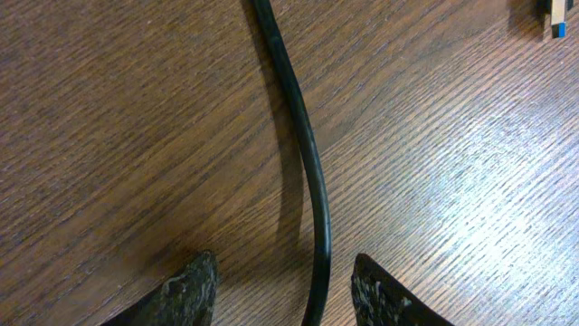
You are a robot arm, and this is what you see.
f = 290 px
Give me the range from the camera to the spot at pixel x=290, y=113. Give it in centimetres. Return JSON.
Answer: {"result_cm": 10.6}
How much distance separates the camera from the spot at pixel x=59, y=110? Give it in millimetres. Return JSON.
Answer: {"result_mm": 95}
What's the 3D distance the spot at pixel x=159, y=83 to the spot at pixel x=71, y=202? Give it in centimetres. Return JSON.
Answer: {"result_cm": 4.8}
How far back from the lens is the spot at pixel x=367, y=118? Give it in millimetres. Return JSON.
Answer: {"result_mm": 111}
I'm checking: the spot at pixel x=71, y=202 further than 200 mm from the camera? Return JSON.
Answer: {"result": false}
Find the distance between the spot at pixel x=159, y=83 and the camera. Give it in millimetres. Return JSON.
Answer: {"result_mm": 100}
